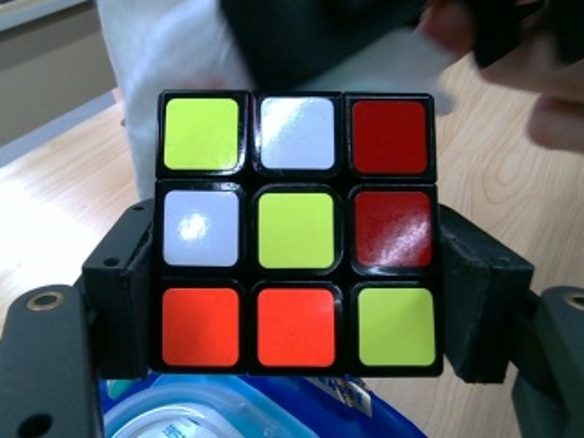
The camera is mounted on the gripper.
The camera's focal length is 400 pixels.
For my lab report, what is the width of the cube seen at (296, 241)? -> 5.9 centimeters
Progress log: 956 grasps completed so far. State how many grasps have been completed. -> 956 grasps
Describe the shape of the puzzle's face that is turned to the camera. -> Square
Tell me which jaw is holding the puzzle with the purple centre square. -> The centre square is yellow-green, not purple.
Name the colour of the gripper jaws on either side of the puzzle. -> The gripper jaws are black.
